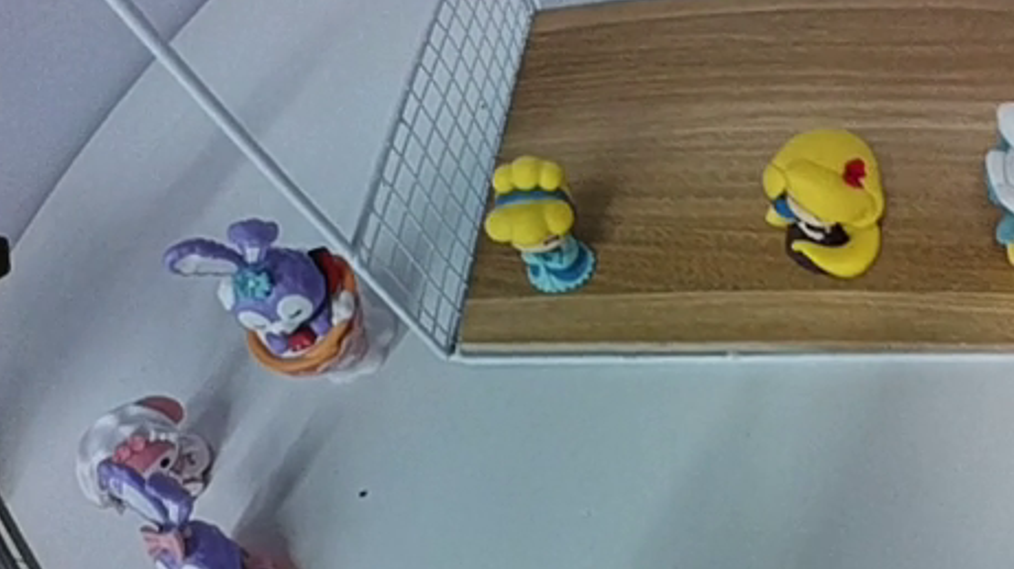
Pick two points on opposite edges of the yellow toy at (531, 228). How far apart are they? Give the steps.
Real size ≈ 2.6 cm
Edge pixels: (498, 241), (573, 213)
Apparent size = √((573 − 498)² + (241 − 213)²) = 80 px
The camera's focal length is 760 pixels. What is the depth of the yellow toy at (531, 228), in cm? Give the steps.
Depth = focal length × real size / apparent size = 760 × 2.6 / 80 = 24.7 cm
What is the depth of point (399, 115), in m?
0.238
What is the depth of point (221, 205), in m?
0.376
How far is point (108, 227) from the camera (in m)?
0.405
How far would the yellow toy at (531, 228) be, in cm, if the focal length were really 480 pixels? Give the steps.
Depth = focal length × real size / apparent size = 480 × 2.6 / 80 = 15.6 cm
